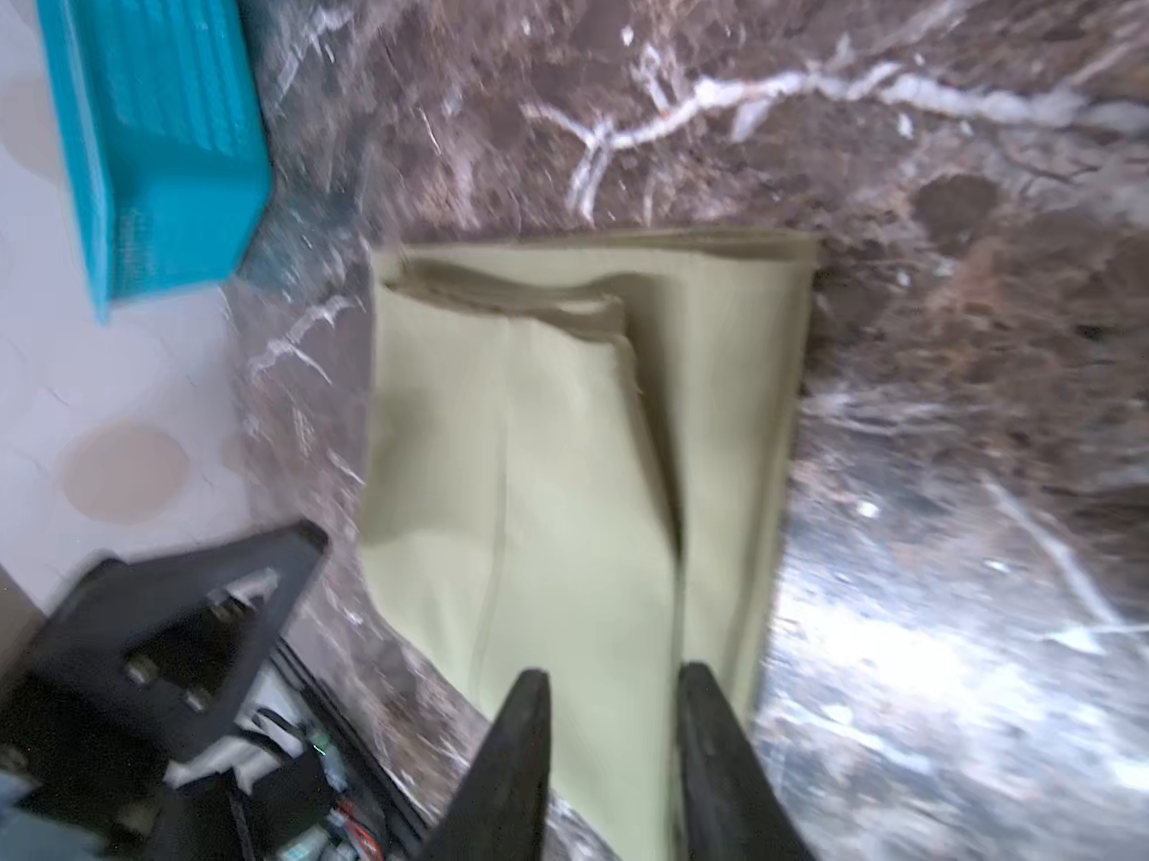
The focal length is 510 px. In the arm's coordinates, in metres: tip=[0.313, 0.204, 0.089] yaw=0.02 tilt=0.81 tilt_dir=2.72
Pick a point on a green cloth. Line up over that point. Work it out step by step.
Green cloth: pixel (588, 384)
Going straight down, the gripper lands at: (792, 552)
Error right in the image ~ -0.052 m
Error up in the image ~ 0.046 m
Image right, in the arm's axes = (cos(yaw), sin(yaw)) = (cos(0.02), sin(0.02)) = (1.000, 0.020)
Image up, in the arm's axes = (-sin(yaw), cos(yaw)) = (-0.020, 1.000)
Move = error right * image right + error up * image up = -0.052 * (1.000, 0.020) + 0.046 * (-0.020, 1.000) = (-0.053, 0.045) m
Goal = tip + move = (0.313, 0.204) + (-0.053, 0.045) = (0.260, 0.249) m
Distance to move = sqrt((-0.053)**2 + 0.045**2) = 0.070 m
Lined up before the move (within 0.02 m)? 0.070 >= 0.02, so no
